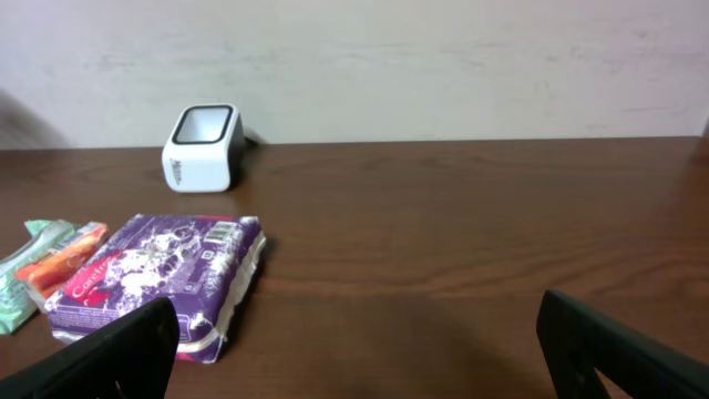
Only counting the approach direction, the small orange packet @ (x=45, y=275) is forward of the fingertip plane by 16 centimeters.
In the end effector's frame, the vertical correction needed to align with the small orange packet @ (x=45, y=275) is 10 centimeters down.
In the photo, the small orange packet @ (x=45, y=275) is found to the left of the gripper.
